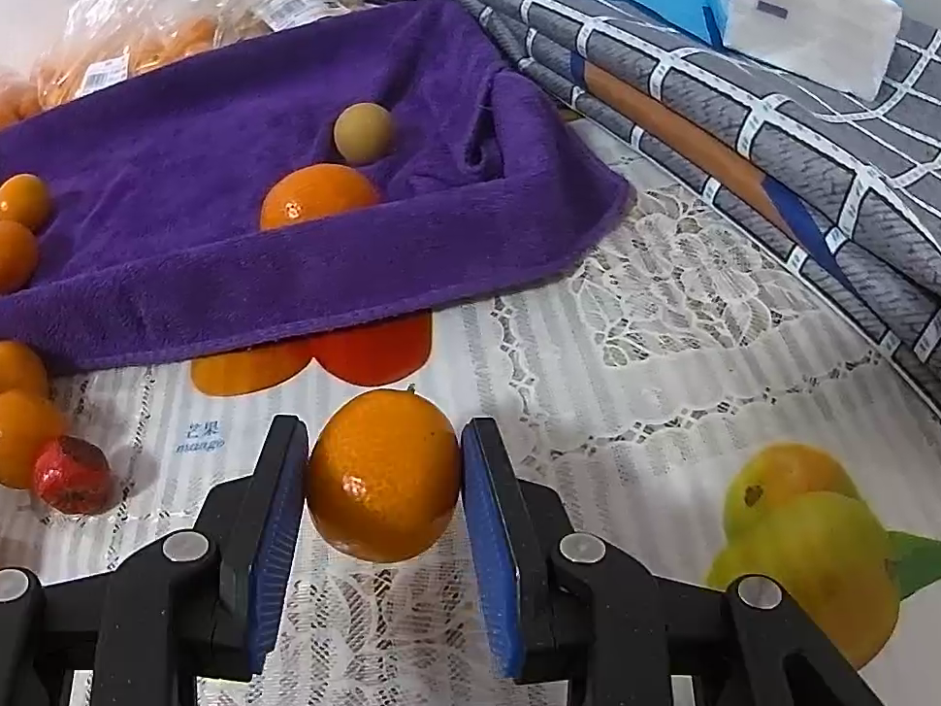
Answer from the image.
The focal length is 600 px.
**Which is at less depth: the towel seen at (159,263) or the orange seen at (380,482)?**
Closer: the orange

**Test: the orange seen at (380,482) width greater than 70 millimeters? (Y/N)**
N

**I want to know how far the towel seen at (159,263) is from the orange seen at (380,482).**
Looks like 11 centimeters.

